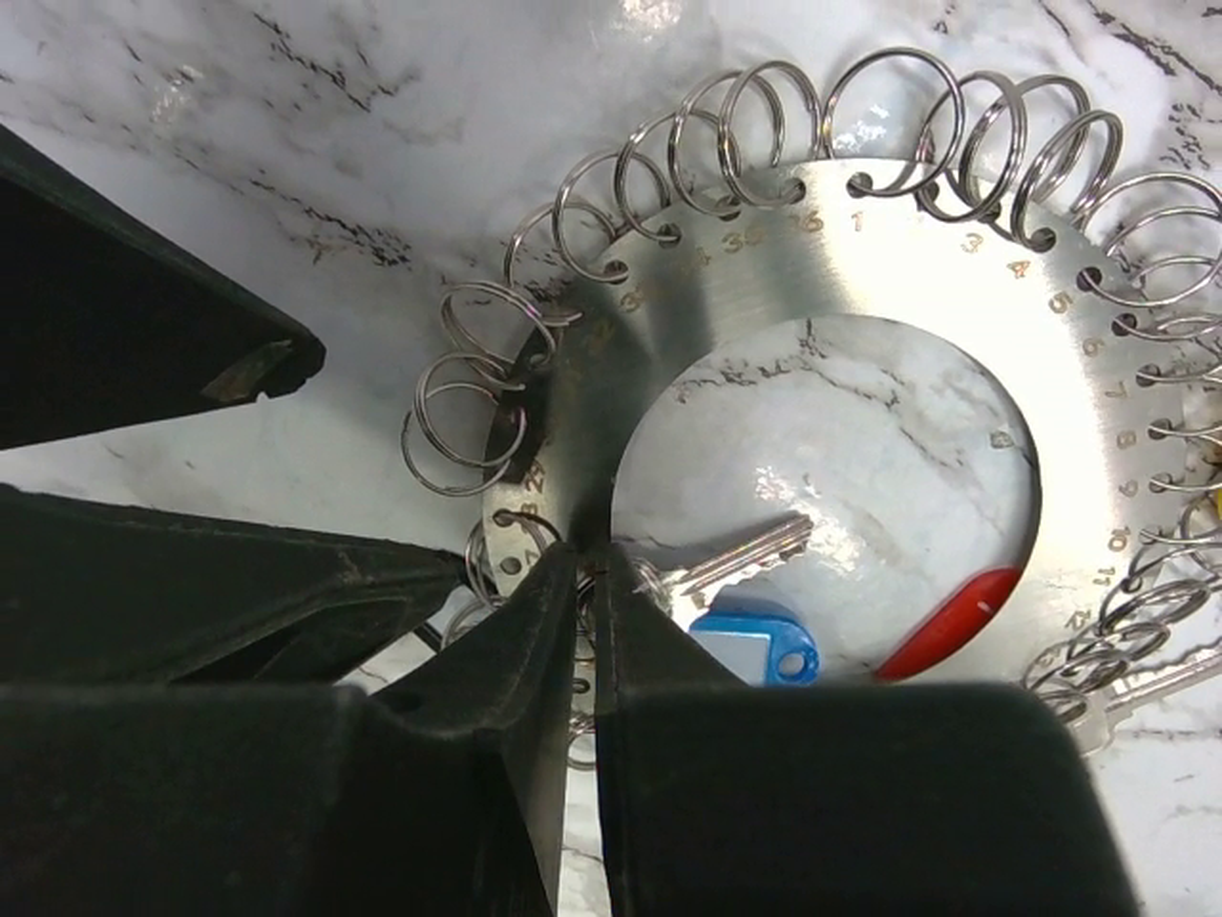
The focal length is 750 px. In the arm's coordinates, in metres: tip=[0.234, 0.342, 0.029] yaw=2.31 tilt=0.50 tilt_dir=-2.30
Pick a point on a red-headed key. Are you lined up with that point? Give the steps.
Red-headed key: pixel (969, 610)
Going straight down, the gripper lands at: (590, 536)
Error right in the image ≈ 0.083 m
Error up in the image ≈ -0.019 m
Image right, in the arm's axes = (cos(yaw), sin(yaw)) = (cos(2.31), sin(2.31)) = (-0.674, 0.739)
Image up, in the arm's axes = (-sin(yaw), cos(yaw)) = (-0.739, -0.674)
Move = error right · image right + error up · image up = 0.083 · (-0.674, 0.739) + (-0.019) · (-0.739, -0.674) = (-0.042, 0.074) m
New position = tip + move = (0.234, 0.342) + (-0.042, 0.074) = (0.192, 0.416) m
Distance to move = √((-0.042)² + 0.074²) = 0.085 m
Lined up (within 0.02 m)? 0.085 ≥ 0.02, so no
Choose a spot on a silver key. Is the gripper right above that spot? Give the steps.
Silver key: pixel (1114, 705)
Going straight down, the gripper lands at: (590, 536)
Error right in the image ≈ 0.122 m
Error up in the image ≈ -0.046 m
Image right, in the arm's axes = (cos(yaw), sin(yaw)) = (cos(2.31), sin(2.31)) = (-0.674, 0.739)
Image up, in the arm's axes = (-sin(yaw), cos(yaw)) = (-0.739, -0.674)
Move = error right · image right + error up · image up = 0.122 · (-0.674, 0.739) + (-0.046) · (-0.739, -0.674) = (-0.048, 0.121) m
New position = tip + move = (0.234, 0.342) + (-0.048, 0.121) = (0.186, 0.463) m
Distance to move = √((-0.048)² + 0.121²) = 0.130 m
Lined up (within 0.02 m)? 0.130 ≥ 0.02, so no
